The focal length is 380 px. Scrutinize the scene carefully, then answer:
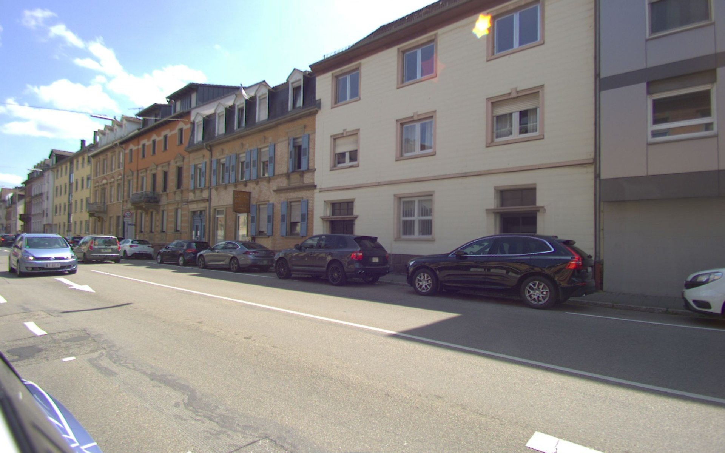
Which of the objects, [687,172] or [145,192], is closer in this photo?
[687,172]

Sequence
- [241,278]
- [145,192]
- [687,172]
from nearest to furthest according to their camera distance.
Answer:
[687,172] < [241,278] < [145,192]

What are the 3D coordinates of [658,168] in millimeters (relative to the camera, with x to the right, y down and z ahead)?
(7795, -1432, 9737)

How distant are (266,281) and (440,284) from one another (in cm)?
667

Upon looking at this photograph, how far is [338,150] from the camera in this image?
18236 millimetres

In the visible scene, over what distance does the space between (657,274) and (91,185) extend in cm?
5432

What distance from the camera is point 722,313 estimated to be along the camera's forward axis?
6.55 metres

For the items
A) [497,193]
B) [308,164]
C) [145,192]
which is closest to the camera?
[497,193]

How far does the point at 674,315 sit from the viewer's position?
827 centimetres

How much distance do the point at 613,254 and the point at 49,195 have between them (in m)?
74.2

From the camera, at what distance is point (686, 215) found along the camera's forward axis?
974 centimetres

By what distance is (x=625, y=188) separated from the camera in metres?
10.2

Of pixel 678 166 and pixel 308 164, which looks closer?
pixel 678 166

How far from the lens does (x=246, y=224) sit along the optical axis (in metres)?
24.7

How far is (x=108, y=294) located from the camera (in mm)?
9853

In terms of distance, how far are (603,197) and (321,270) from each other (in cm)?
883

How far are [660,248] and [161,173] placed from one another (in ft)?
110

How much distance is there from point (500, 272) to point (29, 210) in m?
93.6

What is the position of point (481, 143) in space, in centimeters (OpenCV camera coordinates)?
(442, -281, 1332)

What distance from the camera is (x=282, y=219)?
2058 centimetres

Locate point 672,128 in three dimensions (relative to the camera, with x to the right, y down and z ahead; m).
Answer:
(8.24, -2.46, 9.82)

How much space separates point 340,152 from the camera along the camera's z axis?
714 inches

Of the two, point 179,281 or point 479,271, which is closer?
point 479,271
